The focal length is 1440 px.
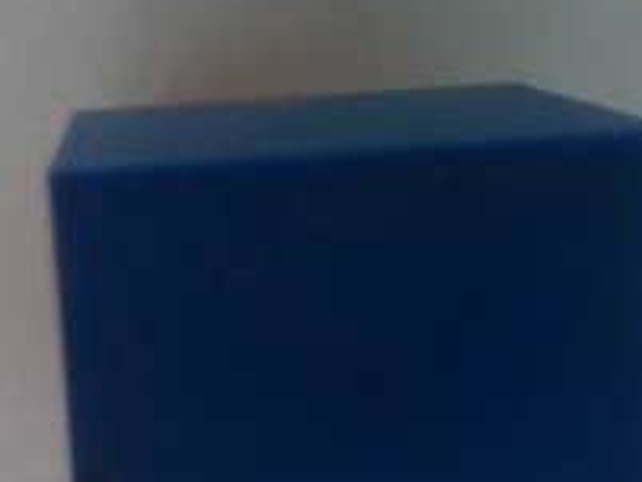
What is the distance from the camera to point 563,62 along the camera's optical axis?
0.788 feet

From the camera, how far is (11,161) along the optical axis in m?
0.233

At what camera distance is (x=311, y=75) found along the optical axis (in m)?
0.237

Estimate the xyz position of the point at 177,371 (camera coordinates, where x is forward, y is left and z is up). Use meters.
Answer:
(0.158, 0.016, -0.014)

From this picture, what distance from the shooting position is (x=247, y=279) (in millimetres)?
157

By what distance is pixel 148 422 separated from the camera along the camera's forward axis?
15.8cm

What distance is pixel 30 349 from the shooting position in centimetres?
24.2

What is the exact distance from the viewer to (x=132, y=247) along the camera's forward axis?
0.155 meters

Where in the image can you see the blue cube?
(359, 391)

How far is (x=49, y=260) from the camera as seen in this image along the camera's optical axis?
0.238m
